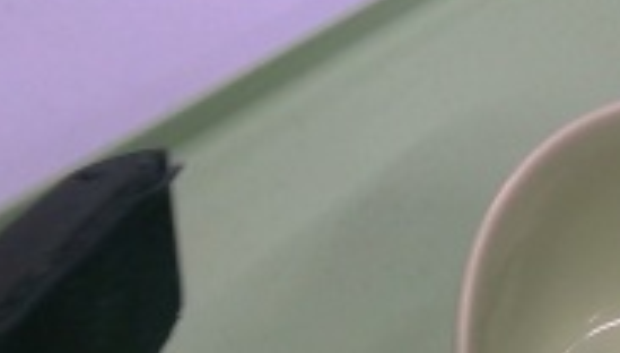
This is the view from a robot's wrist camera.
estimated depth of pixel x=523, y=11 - 242 mm
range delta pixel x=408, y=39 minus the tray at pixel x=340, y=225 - 42 mm
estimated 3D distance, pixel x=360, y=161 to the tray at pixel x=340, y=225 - 22 mm
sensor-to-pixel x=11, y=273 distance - 69 mm
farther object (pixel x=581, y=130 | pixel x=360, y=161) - pixel x=360, y=161
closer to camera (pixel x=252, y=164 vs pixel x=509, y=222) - pixel x=509, y=222
